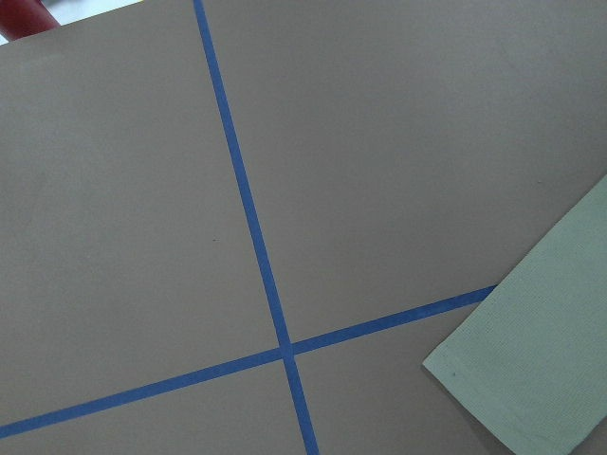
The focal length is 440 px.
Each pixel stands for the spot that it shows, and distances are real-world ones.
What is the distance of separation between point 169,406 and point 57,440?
0.102 metres

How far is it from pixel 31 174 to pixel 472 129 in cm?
43.4

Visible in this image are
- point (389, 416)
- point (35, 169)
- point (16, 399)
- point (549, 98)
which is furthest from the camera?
point (35, 169)

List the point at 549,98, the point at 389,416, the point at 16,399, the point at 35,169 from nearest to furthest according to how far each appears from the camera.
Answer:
the point at 389,416 < the point at 16,399 < the point at 549,98 < the point at 35,169

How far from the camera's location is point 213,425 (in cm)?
36.9

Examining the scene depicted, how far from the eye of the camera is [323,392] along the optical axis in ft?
1.205

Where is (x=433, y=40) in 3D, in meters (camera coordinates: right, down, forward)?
(0.130, -0.189, 0.440)

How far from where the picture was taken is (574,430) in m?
0.343

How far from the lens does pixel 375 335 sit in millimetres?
375

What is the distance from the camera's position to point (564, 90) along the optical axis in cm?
41.4

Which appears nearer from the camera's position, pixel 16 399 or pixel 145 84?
pixel 16 399

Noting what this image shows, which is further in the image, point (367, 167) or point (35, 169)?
point (35, 169)

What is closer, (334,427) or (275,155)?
(334,427)

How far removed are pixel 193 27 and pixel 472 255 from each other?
365mm

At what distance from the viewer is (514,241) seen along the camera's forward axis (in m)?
0.384

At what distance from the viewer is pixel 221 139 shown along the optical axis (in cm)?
43.3

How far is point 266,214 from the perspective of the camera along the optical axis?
41.0 cm

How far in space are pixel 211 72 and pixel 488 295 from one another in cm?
34.1

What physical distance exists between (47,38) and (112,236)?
0.248m

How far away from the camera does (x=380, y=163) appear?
412mm

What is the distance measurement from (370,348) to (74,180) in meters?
0.326

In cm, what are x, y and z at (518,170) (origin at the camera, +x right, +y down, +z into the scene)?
(19.4, -5.4, 39.9)

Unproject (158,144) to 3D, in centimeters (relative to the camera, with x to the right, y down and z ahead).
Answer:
(-14.4, -8.5, 43.8)
